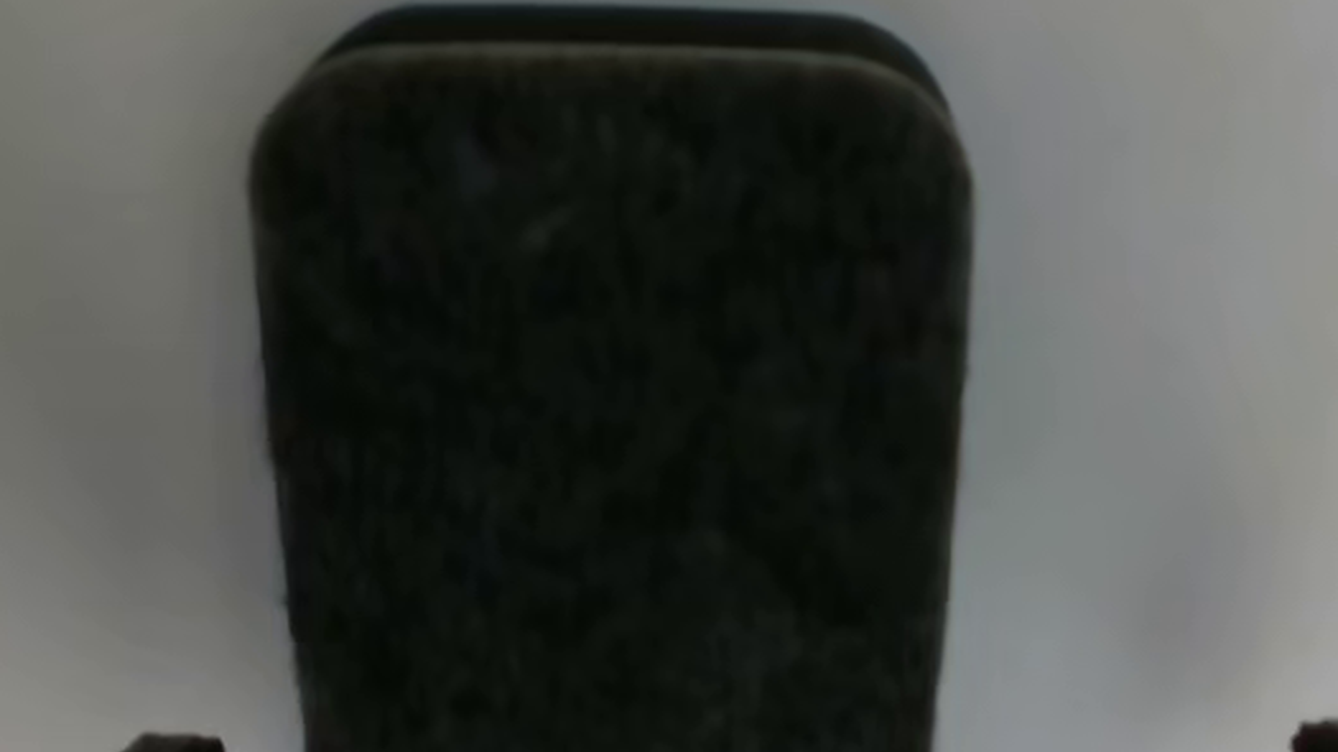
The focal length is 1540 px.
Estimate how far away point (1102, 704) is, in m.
0.12
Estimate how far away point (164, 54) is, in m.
0.11
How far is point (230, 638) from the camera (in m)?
0.13
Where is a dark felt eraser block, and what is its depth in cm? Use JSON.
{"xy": [605, 523], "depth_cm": 10.7}
